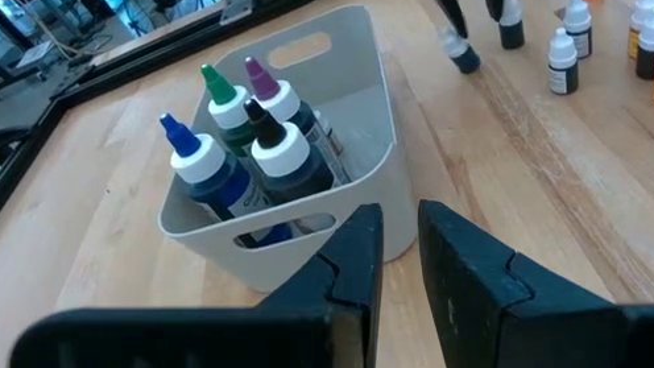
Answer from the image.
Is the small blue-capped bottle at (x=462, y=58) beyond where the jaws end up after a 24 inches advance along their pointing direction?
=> No.
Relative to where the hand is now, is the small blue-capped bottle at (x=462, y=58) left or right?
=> Right.
